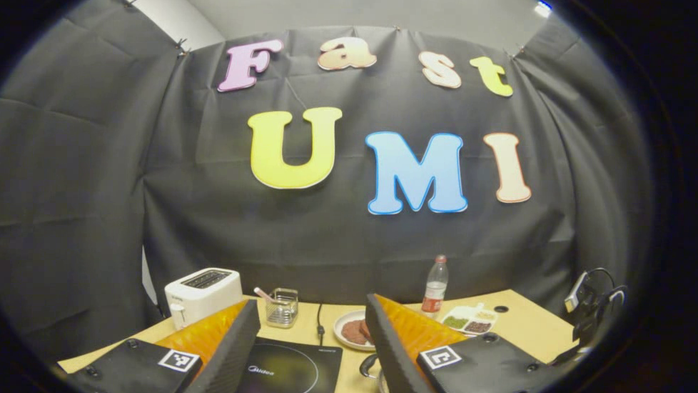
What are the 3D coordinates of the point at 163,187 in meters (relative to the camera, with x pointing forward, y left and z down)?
(0.703, 0.745, -0.047)

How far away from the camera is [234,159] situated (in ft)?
2.471

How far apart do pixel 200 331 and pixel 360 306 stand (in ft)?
2.424

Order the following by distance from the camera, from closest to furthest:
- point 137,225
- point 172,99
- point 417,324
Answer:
1. point 417,324
2. point 137,225
3. point 172,99

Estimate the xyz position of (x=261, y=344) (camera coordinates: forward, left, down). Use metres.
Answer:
(0.372, 0.172, 0.368)

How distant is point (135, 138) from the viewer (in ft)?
2.041

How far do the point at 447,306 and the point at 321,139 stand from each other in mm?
808

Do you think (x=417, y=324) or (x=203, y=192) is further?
(x=203, y=192)

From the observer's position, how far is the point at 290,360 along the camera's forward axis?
1.086ft

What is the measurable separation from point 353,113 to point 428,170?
361mm

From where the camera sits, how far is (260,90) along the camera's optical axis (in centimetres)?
81.0

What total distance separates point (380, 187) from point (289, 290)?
48.7 cm

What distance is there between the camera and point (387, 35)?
87.3cm

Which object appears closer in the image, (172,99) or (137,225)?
(137,225)

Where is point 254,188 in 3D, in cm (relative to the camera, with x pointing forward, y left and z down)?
(75.0, 33.0, -3.1)

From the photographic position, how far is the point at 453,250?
75.4 cm

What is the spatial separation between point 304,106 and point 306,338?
2.915ft

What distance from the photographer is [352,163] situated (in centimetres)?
79.0

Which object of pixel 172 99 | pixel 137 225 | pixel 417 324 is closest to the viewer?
pixel 417 324

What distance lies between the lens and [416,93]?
2.741 ft

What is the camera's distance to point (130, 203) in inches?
23.67

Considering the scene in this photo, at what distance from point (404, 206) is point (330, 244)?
11.58 inches

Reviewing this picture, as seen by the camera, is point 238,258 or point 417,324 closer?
point 417,324
